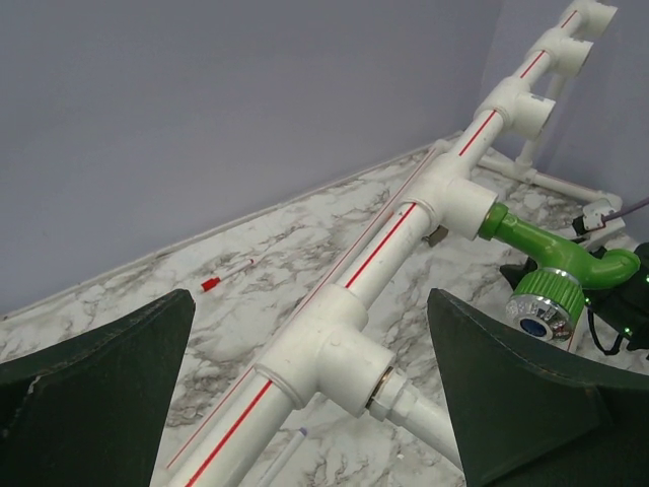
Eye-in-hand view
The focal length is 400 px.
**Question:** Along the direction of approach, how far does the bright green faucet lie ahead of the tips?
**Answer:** 4.3cm

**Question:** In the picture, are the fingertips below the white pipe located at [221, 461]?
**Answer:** Nope

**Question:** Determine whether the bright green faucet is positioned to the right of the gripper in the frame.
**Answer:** Yep

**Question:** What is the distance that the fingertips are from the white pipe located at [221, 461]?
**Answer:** 8.3cm

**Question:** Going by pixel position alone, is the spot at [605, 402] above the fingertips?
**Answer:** Nope

